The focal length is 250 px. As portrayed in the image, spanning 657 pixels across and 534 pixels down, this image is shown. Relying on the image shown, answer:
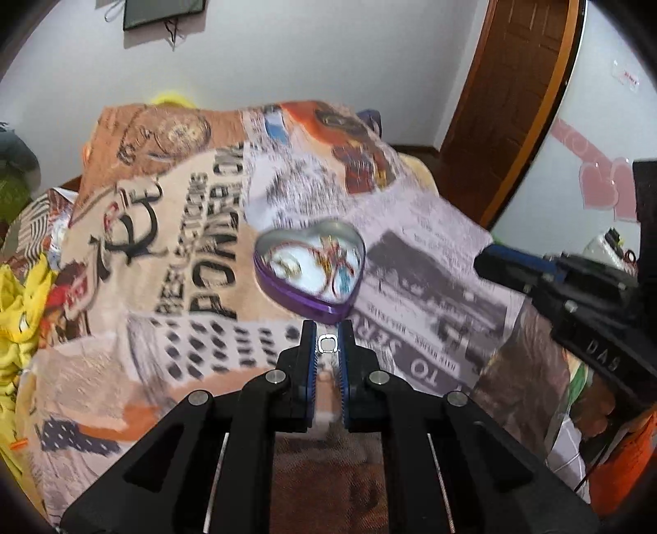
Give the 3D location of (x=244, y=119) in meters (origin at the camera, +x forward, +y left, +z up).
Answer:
(0.613, 0.243, 0.419)

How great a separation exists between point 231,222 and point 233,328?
110mm

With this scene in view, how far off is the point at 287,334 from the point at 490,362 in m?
0.18

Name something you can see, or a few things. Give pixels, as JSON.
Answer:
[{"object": "small silver ring", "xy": [327, 343]}]

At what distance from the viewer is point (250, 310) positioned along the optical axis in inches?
7.85

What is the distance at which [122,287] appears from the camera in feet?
0.54

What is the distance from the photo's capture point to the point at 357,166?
402mm

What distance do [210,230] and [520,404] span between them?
336 millimetres

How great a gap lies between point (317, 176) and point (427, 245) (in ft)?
0.58

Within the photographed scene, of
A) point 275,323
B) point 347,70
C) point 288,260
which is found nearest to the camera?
point 275,323

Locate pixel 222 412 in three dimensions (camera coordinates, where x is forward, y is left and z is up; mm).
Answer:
(64, 33, -46)

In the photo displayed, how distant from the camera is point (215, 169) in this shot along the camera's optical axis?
294mm

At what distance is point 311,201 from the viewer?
30.9 cm

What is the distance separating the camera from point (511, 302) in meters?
0.23

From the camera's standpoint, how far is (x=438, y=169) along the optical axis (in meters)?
1.88

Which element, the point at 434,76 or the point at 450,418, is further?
the point at 434,76

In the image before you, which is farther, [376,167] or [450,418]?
[376,167]

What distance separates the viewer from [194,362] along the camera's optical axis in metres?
0.14
